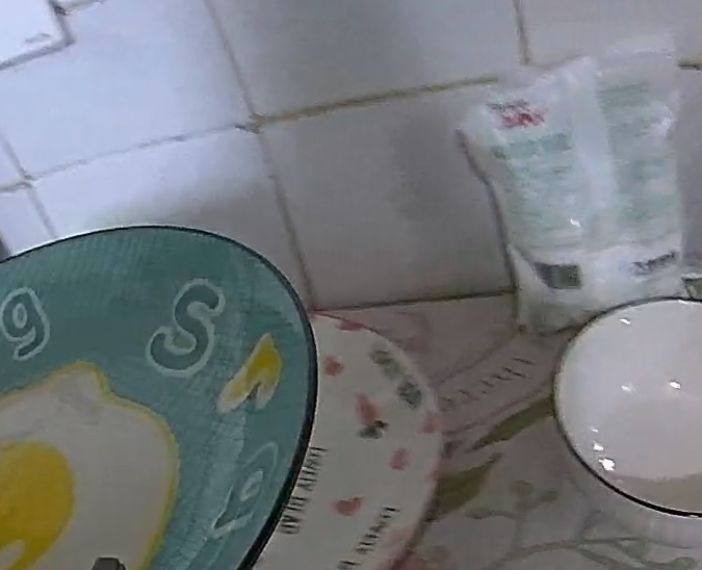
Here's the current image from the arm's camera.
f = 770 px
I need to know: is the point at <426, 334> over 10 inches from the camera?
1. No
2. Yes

2

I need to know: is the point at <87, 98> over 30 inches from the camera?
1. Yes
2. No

2

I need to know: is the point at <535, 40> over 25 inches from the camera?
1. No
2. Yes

1

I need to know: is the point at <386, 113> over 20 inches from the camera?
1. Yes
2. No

2

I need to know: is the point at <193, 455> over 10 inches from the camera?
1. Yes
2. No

2

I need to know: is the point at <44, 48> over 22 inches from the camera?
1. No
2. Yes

1

